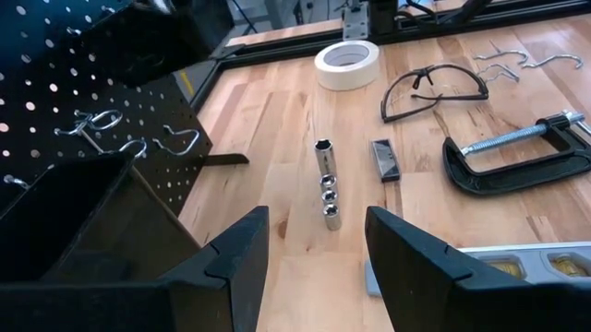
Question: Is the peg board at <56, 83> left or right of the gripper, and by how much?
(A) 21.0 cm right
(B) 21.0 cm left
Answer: (B)

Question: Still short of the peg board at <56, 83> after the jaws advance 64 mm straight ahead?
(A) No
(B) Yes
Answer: (B)

